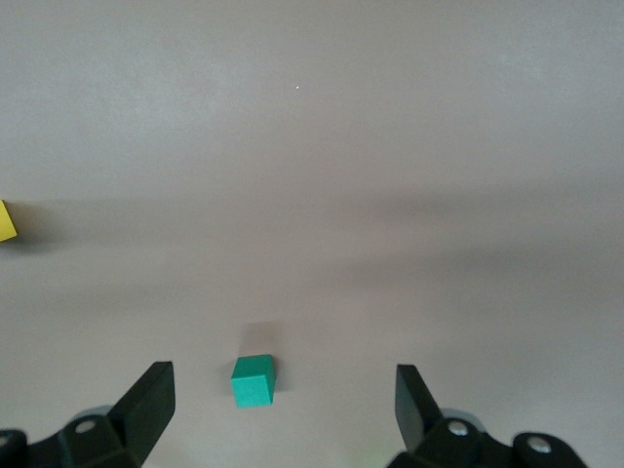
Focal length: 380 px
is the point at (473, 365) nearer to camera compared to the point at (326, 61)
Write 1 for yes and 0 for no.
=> 0
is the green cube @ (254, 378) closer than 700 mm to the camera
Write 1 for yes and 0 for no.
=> 1
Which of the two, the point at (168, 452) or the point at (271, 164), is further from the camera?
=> the point at (168, 452)
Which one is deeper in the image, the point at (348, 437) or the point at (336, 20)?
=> the point at (348, 437)
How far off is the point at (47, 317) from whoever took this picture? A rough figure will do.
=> 529 mm
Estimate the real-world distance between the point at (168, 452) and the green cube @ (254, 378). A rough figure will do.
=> 239 mm
